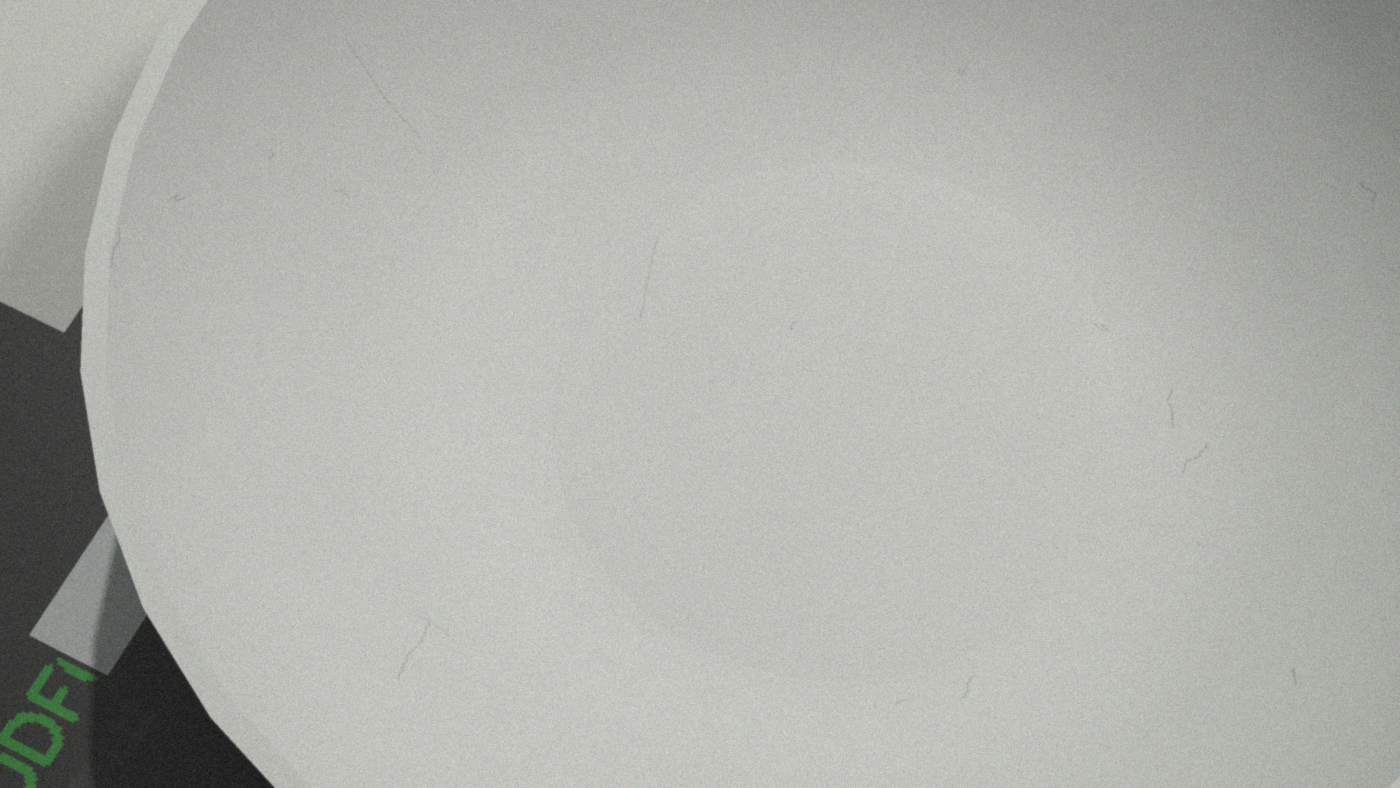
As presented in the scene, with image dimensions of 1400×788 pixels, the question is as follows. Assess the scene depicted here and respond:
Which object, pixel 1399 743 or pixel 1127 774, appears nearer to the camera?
pixel 1399 743

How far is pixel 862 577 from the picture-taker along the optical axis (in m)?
0.405

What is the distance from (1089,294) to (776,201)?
4.4 centimetres

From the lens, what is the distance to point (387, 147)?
1.379 feet

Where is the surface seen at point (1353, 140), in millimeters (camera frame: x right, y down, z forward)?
(85, -33, 411)

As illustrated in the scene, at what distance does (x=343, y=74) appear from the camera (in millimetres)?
417

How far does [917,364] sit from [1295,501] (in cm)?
5.3

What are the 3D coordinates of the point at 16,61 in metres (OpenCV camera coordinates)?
(-0.097, -0.047, 0.447)

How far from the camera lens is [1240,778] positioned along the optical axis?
0.375 metres

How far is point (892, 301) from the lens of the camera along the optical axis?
0.422m

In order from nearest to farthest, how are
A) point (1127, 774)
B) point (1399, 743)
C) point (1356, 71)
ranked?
1. point (1399, 743)
2. point (1127, 774)
3. point (1356, 71)

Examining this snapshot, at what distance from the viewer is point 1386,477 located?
39.5 centimetres

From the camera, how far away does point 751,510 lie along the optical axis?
41.0 centimetres

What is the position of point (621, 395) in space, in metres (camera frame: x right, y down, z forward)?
(-0.010, 0.000, 0.417)

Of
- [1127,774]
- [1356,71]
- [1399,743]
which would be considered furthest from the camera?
[1356,71]

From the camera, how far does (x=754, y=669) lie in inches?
15.75

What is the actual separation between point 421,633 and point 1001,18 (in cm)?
11.8

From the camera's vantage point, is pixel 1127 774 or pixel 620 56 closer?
pixel 1127 774

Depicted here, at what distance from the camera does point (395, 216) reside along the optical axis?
0.420 meters

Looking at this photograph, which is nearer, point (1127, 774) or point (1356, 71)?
point (1127, 774)

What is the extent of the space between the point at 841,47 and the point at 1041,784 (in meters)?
0.110

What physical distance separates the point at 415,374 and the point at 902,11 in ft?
0.278
